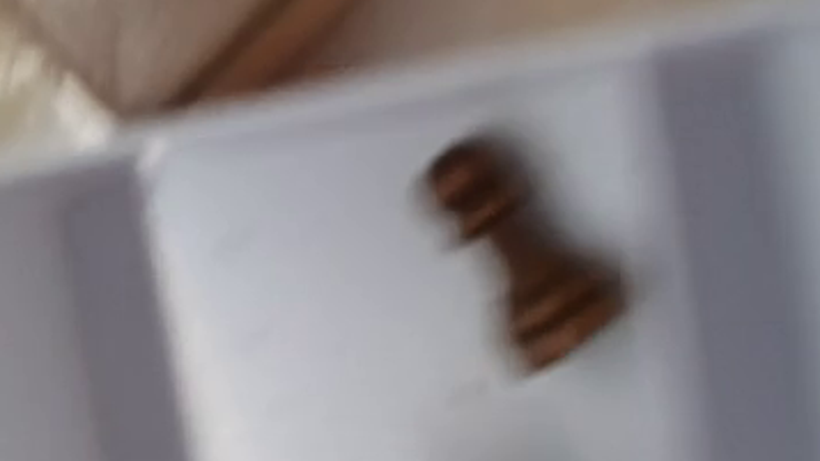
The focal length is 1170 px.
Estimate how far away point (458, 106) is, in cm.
14.1
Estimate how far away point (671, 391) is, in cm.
13.9
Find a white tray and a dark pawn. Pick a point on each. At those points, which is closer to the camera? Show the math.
White tray: pixel (24, 379), depth ≈ 15.2 cm
Dark pawn: pixel (522, 255), depth ≈ 13.2 cm
Comparison: 13.2 < 15.2
Closer: dark pawn
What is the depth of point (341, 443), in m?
0.149
